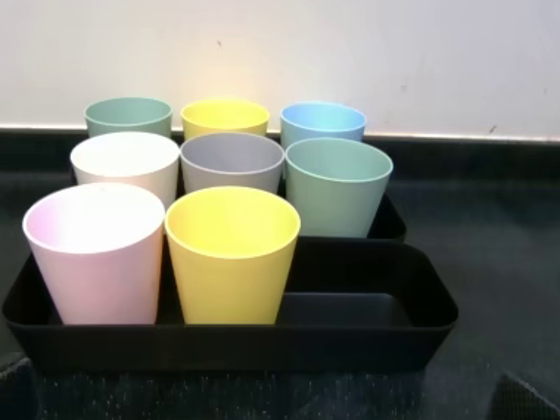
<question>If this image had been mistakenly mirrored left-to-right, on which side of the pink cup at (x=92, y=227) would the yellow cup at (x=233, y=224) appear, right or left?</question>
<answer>left</answer>
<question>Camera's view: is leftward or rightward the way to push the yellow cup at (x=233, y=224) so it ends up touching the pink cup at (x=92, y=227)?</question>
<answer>leftward</answer>
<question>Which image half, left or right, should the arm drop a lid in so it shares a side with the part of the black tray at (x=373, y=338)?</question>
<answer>right</answer>
